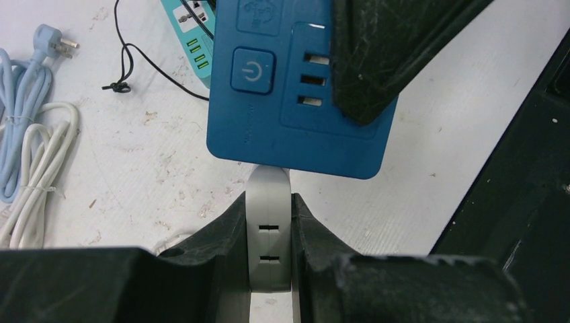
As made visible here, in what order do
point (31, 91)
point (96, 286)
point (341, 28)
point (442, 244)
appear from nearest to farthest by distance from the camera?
1. point (96, 286)
2. point (341, 28)
3. point (442, 244)
4. point (31, 91)

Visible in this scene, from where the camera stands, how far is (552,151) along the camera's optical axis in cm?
30.0

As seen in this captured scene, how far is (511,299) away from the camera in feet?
0.10

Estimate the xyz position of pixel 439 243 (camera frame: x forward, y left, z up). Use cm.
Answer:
(30.1, -16.3, -8.2)

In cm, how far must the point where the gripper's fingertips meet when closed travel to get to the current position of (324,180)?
18.0

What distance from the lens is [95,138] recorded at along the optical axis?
357mm

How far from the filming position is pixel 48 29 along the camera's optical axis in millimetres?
348

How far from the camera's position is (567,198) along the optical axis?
292 millimetres

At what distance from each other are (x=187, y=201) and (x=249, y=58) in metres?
0.28

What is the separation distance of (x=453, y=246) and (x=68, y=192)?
0.45 meters

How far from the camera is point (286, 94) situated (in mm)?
90

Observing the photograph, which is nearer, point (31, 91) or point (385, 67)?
point (385, 67)

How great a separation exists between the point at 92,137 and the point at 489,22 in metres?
0.49

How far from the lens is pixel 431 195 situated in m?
0.31

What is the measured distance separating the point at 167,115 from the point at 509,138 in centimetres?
38.6

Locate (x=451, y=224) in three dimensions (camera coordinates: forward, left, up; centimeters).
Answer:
(30.3, -17.6, -6.2)

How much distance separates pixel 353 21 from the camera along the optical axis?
76 mm

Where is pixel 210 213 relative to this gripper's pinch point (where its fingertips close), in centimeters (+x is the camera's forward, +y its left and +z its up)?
(18.1, 7.8, -3.8)

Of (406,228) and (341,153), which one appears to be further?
(406,228)

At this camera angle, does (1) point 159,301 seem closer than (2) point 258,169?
Yes

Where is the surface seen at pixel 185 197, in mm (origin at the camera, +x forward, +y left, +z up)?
(337, 114, -38)

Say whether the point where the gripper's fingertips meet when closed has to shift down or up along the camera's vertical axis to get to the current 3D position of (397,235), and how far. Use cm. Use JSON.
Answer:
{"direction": "down", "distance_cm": 5.7}

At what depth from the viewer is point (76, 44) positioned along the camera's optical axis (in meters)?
0.37

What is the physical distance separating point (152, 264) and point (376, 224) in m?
0.30

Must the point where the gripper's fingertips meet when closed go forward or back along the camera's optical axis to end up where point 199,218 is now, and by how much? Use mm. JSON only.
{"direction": "forward", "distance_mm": 181}

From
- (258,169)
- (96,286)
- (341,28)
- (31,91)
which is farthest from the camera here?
(31,91)

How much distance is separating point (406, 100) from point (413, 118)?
0.070 feet
